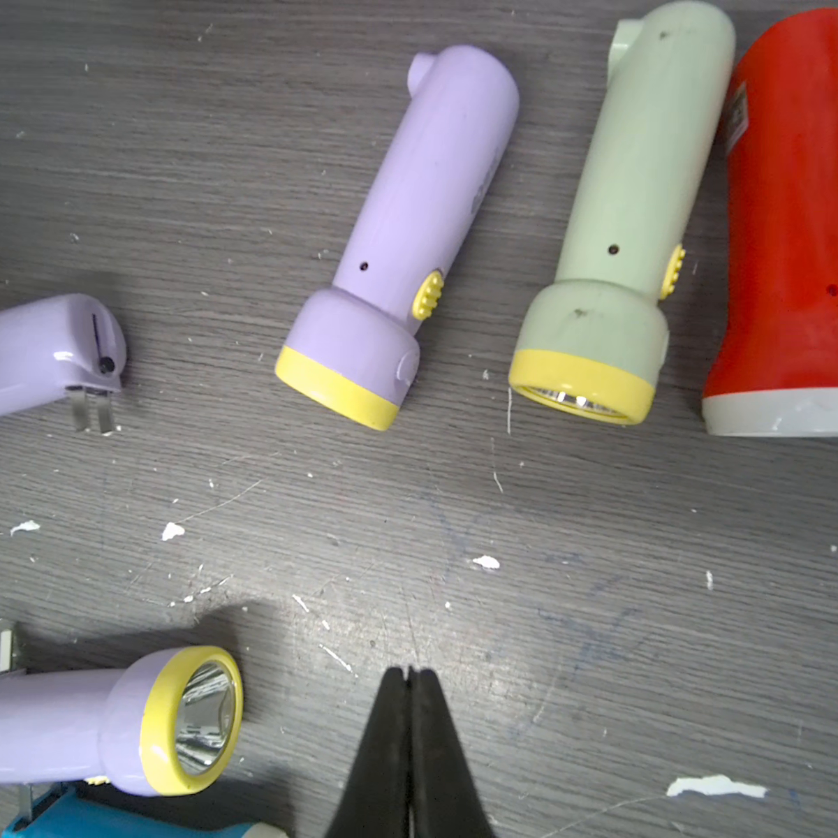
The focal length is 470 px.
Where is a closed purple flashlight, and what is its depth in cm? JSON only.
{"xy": [411, 218], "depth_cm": 15.1}
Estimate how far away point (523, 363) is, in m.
0.15
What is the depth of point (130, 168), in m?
0.21
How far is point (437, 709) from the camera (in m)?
0.08
